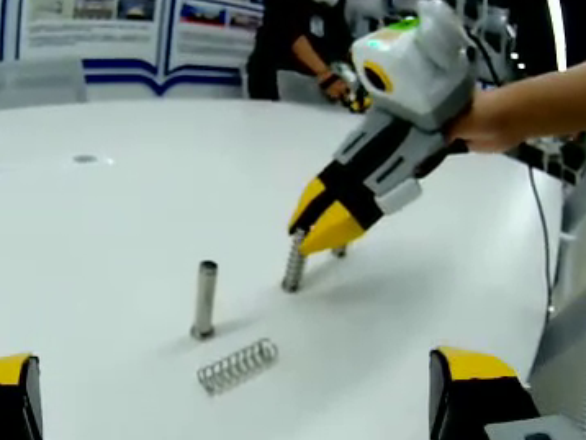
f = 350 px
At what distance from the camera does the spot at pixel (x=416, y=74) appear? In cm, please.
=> About 19.7 cm.
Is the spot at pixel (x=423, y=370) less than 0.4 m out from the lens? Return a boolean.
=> True
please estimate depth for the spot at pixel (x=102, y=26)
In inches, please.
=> I'd say 65.8 in.
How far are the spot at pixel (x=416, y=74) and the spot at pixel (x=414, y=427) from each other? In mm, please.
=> That's roughly 221 mm.
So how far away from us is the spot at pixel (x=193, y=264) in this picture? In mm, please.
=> The camera is 296 mm from the spot at pixel (x=193, y=264).
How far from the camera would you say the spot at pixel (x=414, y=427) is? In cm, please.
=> The camera is 18.3 cm from the spot at pixel (x=414, y=427).
